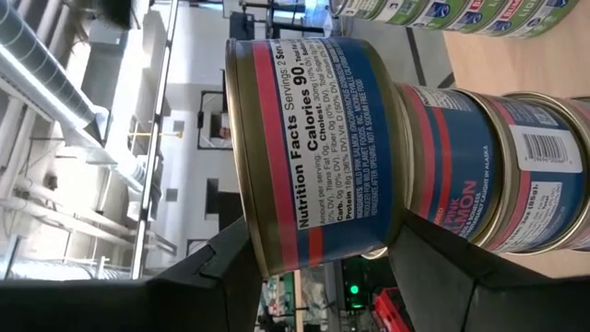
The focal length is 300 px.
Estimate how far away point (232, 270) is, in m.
0.06
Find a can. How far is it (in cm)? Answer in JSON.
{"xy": [544, 195], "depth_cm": 11.6}
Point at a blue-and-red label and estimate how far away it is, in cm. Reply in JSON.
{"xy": [455, 134], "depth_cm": 11.0}
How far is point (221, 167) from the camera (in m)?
4.15
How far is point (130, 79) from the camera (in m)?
3.25
